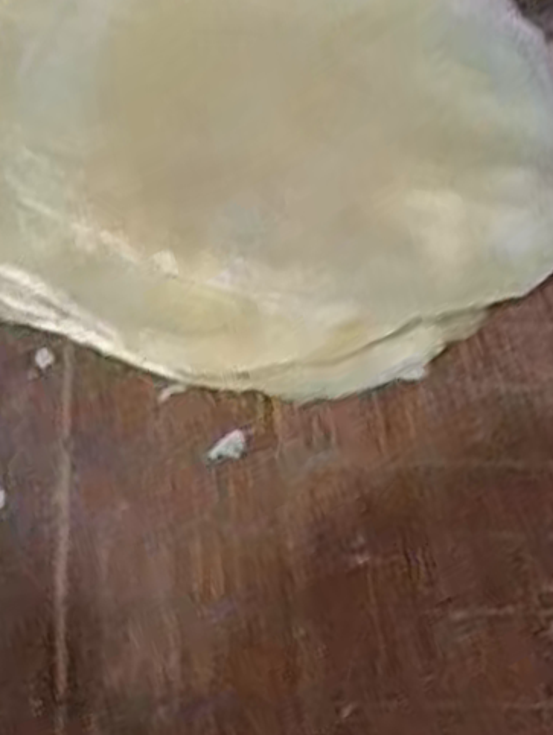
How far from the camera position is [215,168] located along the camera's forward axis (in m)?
0.72

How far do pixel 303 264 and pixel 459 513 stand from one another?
0.543 feet

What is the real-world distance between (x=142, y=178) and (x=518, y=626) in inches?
13.64

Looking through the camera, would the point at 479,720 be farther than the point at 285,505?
No

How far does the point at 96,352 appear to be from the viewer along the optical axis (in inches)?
23.21

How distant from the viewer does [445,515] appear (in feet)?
1.88

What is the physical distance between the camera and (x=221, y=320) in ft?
2.00

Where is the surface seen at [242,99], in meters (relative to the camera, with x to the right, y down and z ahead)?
(-0.022, -0.169, 0.733)

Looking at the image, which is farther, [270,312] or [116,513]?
[270,312]

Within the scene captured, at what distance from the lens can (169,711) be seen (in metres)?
0.49

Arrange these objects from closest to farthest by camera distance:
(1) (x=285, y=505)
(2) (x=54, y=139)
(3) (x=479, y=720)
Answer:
1. (3) (x=479, y=720)
2. (1) (x=285, y=505)
3. (2) (x=54, y=139)

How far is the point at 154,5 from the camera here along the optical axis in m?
0.73

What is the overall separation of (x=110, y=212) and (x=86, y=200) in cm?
1.6

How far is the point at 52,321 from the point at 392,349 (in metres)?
0.18

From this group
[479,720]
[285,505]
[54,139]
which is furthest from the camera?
[54,139]

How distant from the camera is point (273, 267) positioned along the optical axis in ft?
2.08

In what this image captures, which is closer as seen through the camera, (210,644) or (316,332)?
(210,644)

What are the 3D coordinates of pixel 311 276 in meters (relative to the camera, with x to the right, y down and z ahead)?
(0.019, -0.050, 0.631)

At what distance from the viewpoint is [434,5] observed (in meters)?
0.77

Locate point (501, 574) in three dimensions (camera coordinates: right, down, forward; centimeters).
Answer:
(11.1, 10.2, 55.7)

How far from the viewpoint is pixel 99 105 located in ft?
2.32

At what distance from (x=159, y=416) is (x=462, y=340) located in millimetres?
178

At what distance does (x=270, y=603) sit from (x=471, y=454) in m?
0.14
